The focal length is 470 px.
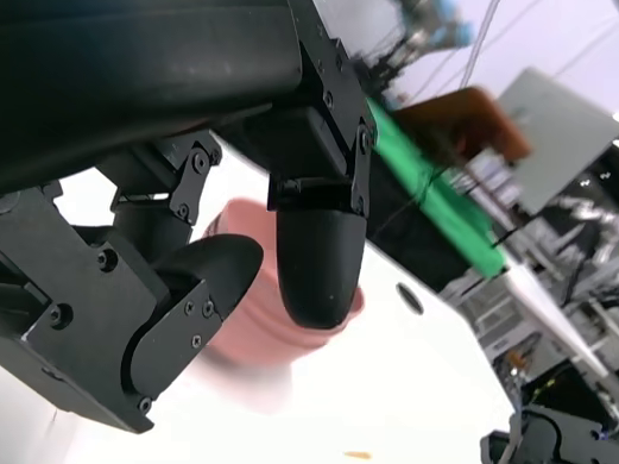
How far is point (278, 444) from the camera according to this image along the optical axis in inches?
12.39

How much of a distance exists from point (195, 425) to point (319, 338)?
0.089 m

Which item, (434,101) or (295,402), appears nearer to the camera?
(295,402)

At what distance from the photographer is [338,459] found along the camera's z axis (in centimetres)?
34.7

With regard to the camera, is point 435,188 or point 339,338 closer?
point 339,338

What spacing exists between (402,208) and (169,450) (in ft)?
2.716

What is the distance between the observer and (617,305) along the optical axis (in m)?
3.287

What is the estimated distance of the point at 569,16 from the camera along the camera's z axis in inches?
82.22

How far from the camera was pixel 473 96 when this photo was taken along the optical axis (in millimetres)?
1093

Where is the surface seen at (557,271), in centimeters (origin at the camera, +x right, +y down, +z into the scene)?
(162.3, 26.0, 307.1)

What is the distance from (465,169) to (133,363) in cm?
106.9

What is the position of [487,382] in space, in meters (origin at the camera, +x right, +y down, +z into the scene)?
(0.267, 0.225, 0.712)

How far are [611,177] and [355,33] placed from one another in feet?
9.391

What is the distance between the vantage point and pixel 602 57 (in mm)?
2220

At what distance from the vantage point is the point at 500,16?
2.051m

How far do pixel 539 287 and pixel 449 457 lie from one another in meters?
1.428

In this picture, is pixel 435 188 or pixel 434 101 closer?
pixel 435 188

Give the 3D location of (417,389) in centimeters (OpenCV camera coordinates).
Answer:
(11.9, 17.3, 52.5)

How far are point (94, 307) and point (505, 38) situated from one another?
7.900ft

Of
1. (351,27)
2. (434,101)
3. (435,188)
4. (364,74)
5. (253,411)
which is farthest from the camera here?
(351,27)

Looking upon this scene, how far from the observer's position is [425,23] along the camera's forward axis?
1302mm

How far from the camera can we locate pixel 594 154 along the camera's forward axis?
54.42 inches

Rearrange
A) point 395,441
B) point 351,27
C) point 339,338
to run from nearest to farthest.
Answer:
point 395,441
point 339,338
point 351,27
